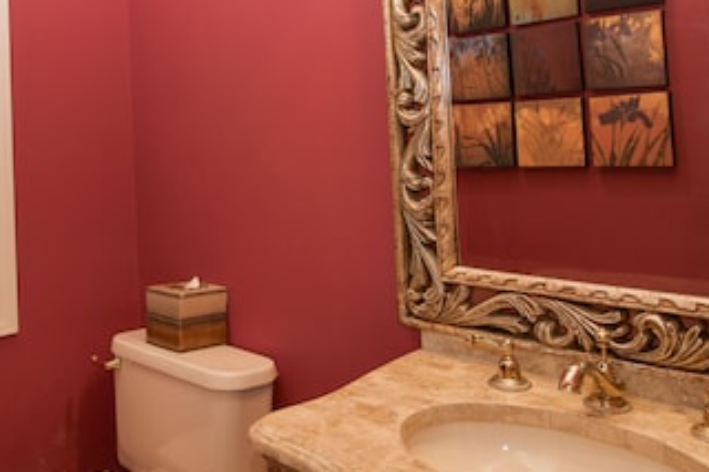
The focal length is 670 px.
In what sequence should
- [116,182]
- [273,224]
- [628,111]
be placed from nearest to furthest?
[628,111] → [273,224] → [116,182]

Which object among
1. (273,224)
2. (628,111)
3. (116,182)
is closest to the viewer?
(628,111)

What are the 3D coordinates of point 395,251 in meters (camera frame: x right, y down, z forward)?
(0.07, 0.03, 1.36)

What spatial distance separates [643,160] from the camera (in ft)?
3.62

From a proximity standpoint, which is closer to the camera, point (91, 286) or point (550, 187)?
point (550, 187)

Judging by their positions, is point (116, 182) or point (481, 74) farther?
point (116, 182)

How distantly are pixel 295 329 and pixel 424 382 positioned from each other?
486mm

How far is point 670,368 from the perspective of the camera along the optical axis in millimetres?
1085

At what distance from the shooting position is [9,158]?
167 cm

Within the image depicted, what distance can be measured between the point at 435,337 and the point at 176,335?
0.68 m

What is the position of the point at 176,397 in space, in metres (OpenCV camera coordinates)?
(-0.43, 0.38, 1.61)

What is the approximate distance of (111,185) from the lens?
6.30 feet

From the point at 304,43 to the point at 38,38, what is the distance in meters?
0.80

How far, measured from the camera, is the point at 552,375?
1198 mm

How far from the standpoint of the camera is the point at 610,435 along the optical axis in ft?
3.39

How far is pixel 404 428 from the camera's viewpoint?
3.39 ft

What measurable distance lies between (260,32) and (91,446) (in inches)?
50.5

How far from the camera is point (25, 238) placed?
5.70 feet

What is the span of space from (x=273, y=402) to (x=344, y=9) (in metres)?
0.93

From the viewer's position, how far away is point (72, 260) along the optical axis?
1.84 metres

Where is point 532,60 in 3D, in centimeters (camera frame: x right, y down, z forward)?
(30, -31, 118)

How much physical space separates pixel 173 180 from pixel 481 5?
1.03 meters
